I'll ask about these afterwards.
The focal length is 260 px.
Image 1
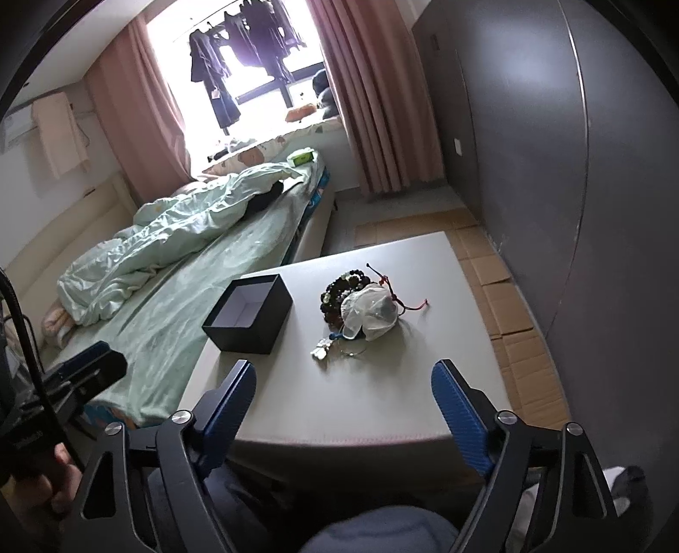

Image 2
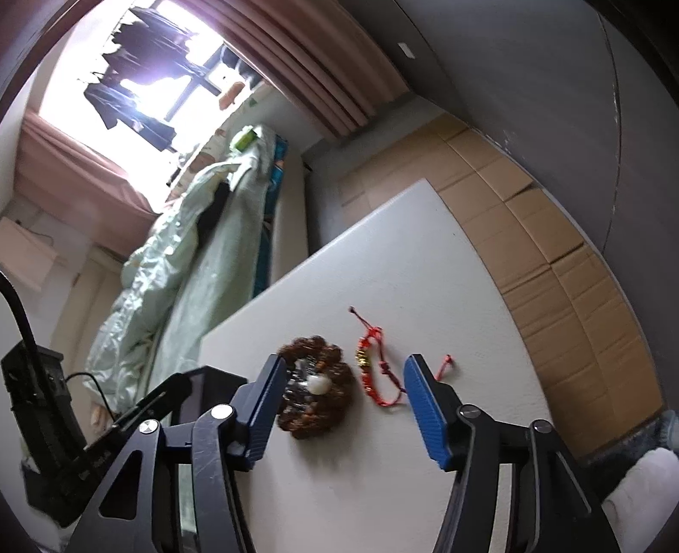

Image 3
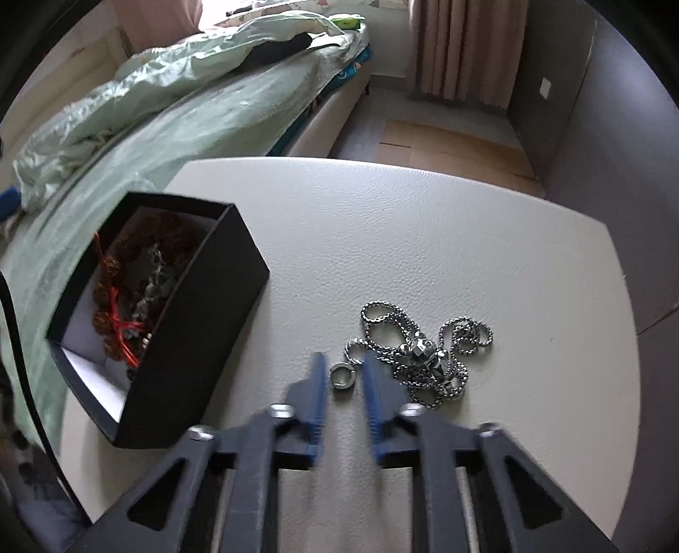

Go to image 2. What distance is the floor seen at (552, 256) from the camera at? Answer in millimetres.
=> 483 millimetres
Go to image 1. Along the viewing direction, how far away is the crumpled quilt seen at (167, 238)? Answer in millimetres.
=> 817 millimetres
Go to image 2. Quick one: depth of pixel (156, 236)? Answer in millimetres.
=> 1106 millimetres
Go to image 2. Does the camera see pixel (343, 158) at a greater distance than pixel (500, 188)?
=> yes
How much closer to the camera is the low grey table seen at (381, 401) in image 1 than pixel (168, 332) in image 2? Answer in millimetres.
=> 369 millimetres
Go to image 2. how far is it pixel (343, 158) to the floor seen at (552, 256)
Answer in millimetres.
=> 1194 millimetres
